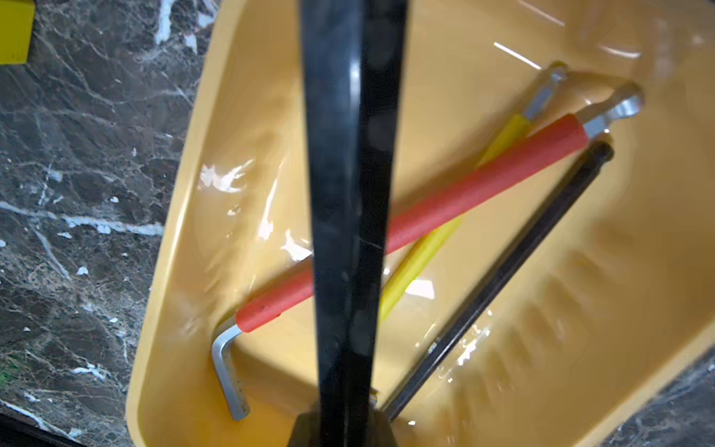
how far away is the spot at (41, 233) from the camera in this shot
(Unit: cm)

Looks like 21.9 centimetres.

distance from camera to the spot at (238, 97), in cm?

It's about 11.6 centimetres away.

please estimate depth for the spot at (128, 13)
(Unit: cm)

The camera is 16.2 centimetres from the spot at (128, 13).

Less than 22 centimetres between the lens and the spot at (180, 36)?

Yes.

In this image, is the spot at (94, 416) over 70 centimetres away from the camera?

No.

